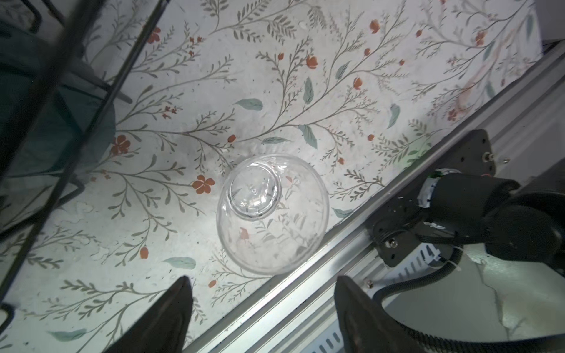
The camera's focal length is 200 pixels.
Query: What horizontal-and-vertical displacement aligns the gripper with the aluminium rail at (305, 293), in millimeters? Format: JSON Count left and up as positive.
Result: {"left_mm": -48, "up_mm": -129}
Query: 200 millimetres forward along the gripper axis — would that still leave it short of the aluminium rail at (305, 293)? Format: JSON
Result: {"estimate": false}
